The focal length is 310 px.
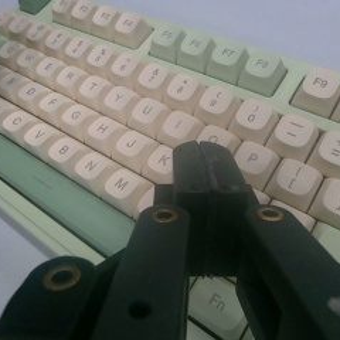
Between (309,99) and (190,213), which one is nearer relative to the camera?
(190,213)

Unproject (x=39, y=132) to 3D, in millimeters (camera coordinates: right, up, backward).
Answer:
(-67, 19, -158)

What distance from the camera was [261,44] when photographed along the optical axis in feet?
0.689

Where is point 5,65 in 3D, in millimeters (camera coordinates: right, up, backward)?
(-106, 67, -198)

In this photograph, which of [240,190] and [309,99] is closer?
[240,190]

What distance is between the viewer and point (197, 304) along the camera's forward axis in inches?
4.17

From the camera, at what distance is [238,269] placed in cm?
8.0

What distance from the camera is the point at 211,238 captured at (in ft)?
0.259

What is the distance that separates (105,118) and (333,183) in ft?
0.352

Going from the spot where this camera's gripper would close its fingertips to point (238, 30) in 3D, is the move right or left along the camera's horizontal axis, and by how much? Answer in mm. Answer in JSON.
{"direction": "right", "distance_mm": 38}

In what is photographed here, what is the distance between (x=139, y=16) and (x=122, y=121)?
0.228ft

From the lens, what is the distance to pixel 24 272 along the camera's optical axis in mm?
152

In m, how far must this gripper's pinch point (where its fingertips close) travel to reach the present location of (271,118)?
0.048

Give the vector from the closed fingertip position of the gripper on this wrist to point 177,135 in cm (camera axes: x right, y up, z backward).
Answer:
(-0.8, 2.2, -2.9)

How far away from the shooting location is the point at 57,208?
0.136 metres

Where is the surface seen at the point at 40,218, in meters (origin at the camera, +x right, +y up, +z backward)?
(-0.058, -0.022, -0.140)

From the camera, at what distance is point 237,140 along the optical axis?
13.6 cm

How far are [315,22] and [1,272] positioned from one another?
0.249m

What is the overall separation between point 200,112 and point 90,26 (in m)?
0.103

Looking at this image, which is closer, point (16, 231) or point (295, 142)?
point (295, 142)

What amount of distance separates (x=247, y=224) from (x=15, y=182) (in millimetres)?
121

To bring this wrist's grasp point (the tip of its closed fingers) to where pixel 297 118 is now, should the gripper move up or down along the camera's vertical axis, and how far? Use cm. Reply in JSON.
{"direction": "up", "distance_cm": 2.9}

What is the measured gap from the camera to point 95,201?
0.444 ft

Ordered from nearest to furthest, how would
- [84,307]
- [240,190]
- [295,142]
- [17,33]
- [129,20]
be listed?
[84,307] → [240,190] → [295,142] → [129,20] → [17,33]

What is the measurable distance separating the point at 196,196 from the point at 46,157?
10.2 cm

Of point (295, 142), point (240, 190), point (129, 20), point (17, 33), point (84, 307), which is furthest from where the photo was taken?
point (17, 33)

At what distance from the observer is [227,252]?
80 mm
